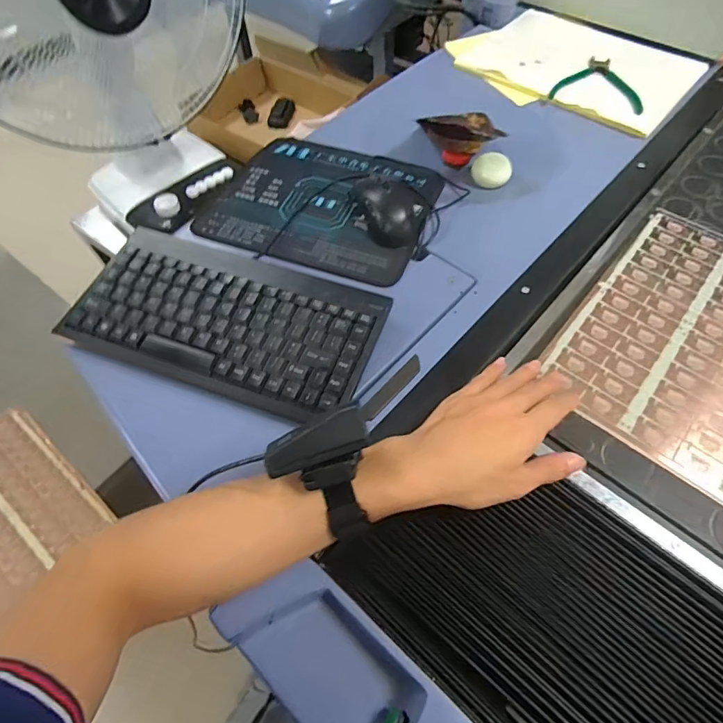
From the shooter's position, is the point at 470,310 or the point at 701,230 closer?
the point at 470,310

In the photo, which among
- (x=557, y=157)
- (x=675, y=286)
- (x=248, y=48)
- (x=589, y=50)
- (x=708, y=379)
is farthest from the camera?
(x=248, y=48)

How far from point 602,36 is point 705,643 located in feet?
2.760

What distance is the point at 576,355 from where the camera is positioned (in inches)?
16.96

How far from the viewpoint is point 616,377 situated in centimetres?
41.7

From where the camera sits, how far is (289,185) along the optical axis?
57.4 cm

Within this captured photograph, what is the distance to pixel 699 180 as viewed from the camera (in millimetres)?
553

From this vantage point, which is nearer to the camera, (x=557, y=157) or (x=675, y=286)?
(x=675, y=286)

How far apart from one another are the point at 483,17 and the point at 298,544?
2.887 feet

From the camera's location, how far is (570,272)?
0.483 metres

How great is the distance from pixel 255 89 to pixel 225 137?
0.200 metres

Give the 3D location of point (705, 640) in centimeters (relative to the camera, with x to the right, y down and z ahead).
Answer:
(23.4, 18.9, 31.0)

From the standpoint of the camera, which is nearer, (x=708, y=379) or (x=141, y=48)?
(x=708, y=379)

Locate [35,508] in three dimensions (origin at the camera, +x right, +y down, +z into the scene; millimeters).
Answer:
(-455, 205, 650)

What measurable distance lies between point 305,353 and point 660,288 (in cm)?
36.9

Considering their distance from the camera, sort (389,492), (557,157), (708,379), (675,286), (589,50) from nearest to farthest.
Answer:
(389,492), (708,379), (675,286), (557,157), (589,50)

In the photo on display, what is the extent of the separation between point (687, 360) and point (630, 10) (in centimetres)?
75.7

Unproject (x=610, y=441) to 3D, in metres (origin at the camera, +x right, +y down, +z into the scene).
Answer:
(0.212, 0.068, 0.388)

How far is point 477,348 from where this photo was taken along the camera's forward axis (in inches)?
17.20

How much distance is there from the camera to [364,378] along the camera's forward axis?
0.411m

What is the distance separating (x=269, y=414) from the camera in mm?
401

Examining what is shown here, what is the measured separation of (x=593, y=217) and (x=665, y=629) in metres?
0.410

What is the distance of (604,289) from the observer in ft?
1.541
